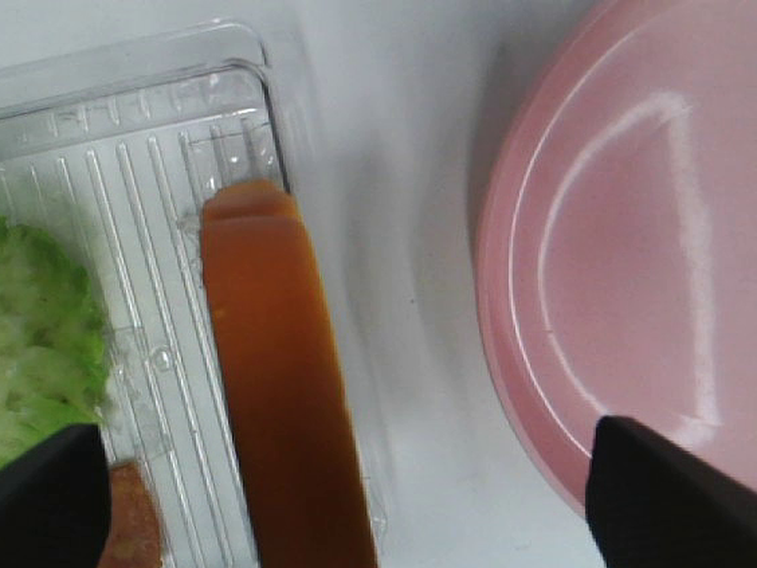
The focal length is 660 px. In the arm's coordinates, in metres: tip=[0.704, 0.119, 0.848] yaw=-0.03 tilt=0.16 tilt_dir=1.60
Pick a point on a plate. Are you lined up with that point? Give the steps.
Plate: pixel (627, 234)
Spot straight below the gripper: (346, 467)
Error right in the picture ≈ 0.096 m
Error up in the picture ≈ 0.031 m
Picture right, in the arm's axes = (cos(yaw), sin(yaw)) = (cos(-0.03), sin(-0.03)) = (1.000, -0.030)
Picture up, in the arm's axes = (-sin(yaw), cos(yaw)) = (0.030, 1.000)
Move = error right × picture right + error up × picture up = 0.096 × (1.000, -0.030) + 0.031 × (0.030, 1.000) = (0.097, 0.028) m
Target = tip + move = (0.704, 0.119) + (0.097, 0.028) = (0.801, 0.147) m
Distance to move = √(0.097² + 0.028²) = 0.101 m
Lined up (within 0.02 m)? 0.101 ≥ 0.02, so no
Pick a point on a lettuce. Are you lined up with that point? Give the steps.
Lettuce: pixel (10, 314)
Spot straight below the gripper: (346, 467)
Error right in the picture ≈ -0.114 m
Error up in the picture ≈ -0.001 m
Picture right, in the arm's axes = (cos(yaw), sin(yaw)) = (cos(-0.03), sin(-0.03)) = (1.000, -0.030)
Picture up, in the arm's axes = (-sin(yaw), cos(yaw)) = (0.030, 1.000)
Move = error right × picture right + error up × picture up = -0.114 × (1.000, -0.030) + (-0.001) × (0.030, 1.000) = (-0.114, 0.002) m
Target = tip + move = (0.704, 0.119) + (-0.114, 0.002) = (0.590, 0.121) m
Distance to move = √((-0.114)² + 0.002²) = 0.114 m
Lined up (within 0.02 m)? 0.114 ≥ 0.02, so no
